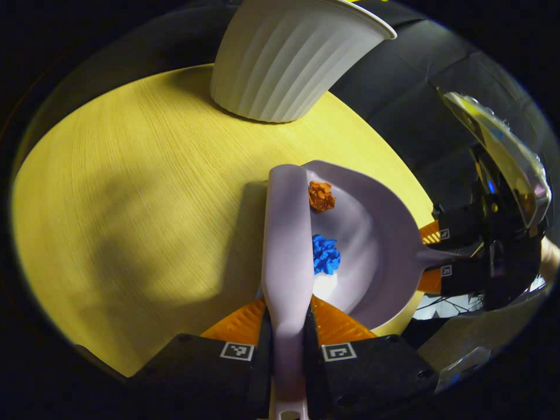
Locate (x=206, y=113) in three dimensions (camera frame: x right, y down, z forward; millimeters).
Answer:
(-106, -158, 220)

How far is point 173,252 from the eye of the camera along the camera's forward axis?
0.152 meters

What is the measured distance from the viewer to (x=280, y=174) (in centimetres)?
15.5

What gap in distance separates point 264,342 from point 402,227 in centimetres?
20.5

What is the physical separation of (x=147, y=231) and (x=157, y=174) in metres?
0.071

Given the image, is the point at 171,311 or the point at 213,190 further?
the point at 213,190

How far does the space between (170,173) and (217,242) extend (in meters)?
0.101

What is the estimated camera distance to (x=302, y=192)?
0.145 m

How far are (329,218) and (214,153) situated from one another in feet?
0.524

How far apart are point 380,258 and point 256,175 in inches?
7.60

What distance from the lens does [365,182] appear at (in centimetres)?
19.5

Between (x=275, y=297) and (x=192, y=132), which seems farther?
(x=192, y=132)

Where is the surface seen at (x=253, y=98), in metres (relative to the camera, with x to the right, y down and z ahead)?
(-0.034, -0.157, 0.193)

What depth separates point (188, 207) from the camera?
0.173 meters

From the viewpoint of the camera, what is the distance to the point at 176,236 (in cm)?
15.8

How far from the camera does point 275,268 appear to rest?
115 millimetres

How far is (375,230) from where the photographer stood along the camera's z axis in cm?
21.1

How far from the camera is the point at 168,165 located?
17.7 centimetres

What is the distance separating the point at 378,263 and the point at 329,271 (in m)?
0.080

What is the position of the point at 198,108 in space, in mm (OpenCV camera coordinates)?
(-121, -171, 219)

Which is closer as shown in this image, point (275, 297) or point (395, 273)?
point (275, 297)
